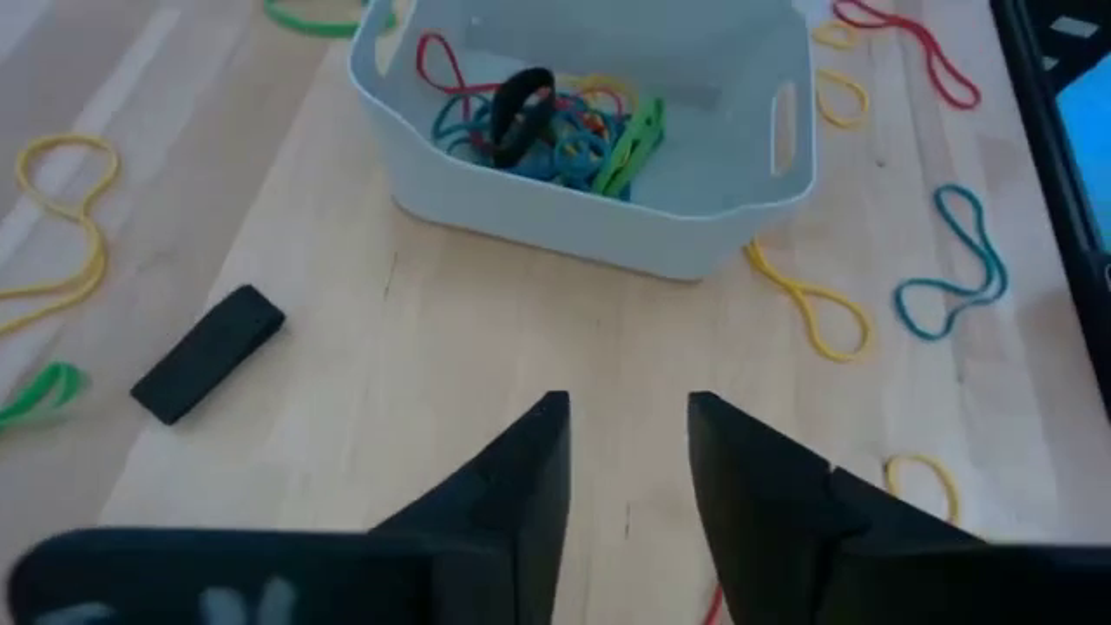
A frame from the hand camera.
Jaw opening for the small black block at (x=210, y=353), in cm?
2.4 centimeters

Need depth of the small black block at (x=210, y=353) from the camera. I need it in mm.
223 millimeters

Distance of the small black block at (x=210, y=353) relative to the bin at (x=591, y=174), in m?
0.191 meters

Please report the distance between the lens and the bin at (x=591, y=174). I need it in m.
0.291 meters

